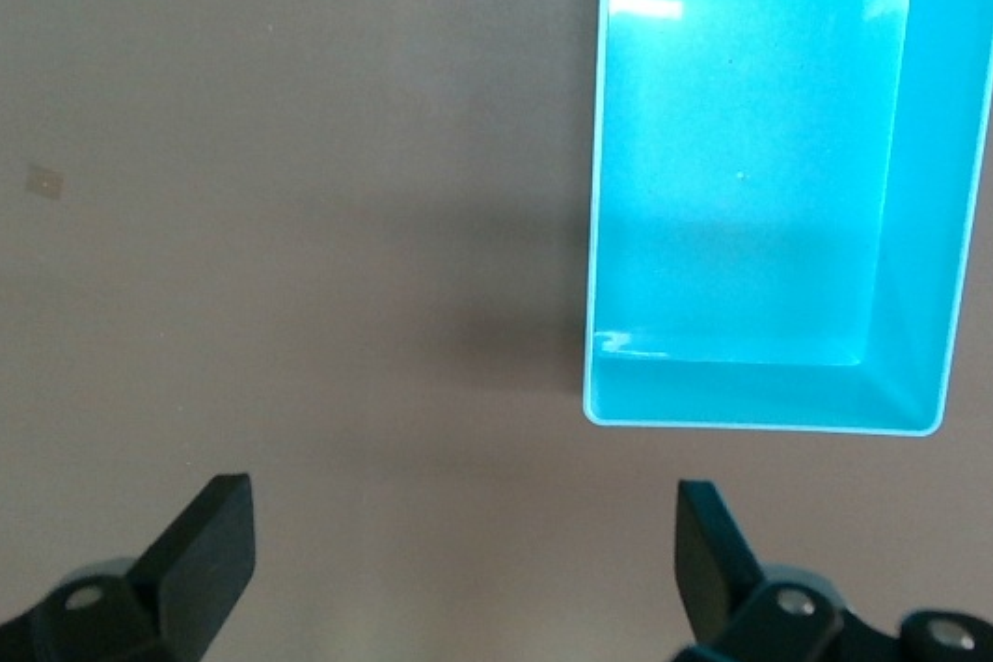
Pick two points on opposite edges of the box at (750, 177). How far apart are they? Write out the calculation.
Actual span ≈ 25.3 cm
Opposite edges: (593, 171), (977, 186)
Span in pixels = sqrt((977 - 593)^2 + (186 - 171)^2) = 384 px
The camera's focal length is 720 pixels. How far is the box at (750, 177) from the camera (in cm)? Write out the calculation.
Depth = focal length * actual span / span in pixels = 720 * 25.3 / 384 = 47.4 cm
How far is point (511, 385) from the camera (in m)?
0.590
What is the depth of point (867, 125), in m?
0.538
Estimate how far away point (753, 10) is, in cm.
52.6
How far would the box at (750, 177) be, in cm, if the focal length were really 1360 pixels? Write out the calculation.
Depth = focal length * actual span / span in pixels = 1360 * 25.3 / 384 = 89.6 cm
